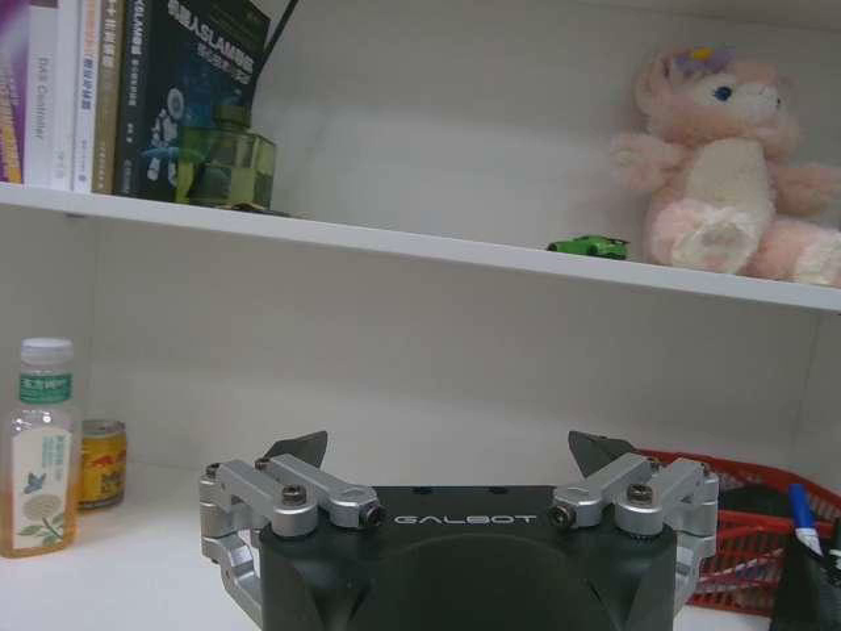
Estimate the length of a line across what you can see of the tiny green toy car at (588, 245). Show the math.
True span ≈ 7.1 cm
Opposite edges: (555, 241), (627, 250)
Span in the image = sqrt((627 - 555)^2 + (250 - 241)^2) = 73 px
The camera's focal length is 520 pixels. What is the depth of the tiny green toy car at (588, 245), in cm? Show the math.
Distance = focal length * true span / span in the image = 520 * 7.1 / 73 = 50.6 cm
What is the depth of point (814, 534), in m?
0.488
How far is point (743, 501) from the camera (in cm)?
65.2
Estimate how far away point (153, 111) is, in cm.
50.1
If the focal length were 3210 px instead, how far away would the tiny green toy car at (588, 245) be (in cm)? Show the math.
Distance = focal length * true span / span in the image = 3210 * 7.1 / 73 = 312.2 cm
